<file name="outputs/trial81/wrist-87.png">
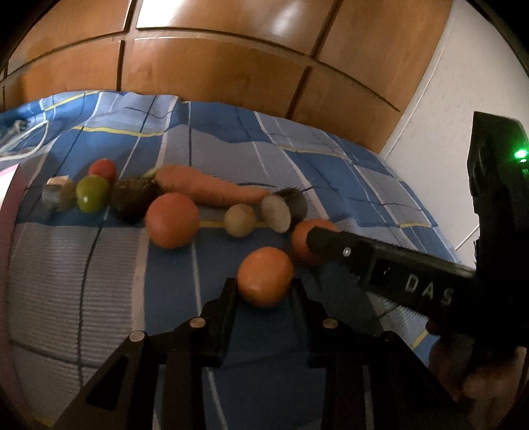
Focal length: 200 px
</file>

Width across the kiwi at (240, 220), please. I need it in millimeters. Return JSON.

{"result_mm": 26}

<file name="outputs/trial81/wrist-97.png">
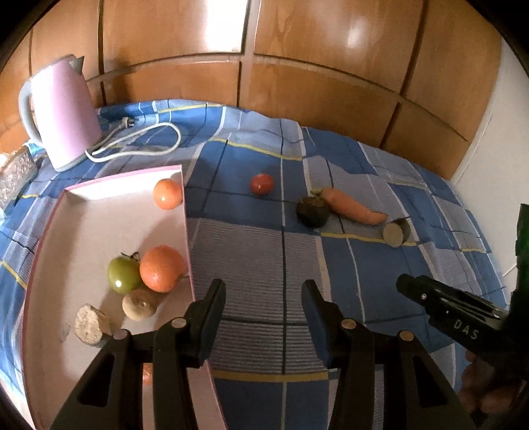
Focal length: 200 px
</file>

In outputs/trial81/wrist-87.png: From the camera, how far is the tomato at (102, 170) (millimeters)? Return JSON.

{"result_mm": 134}

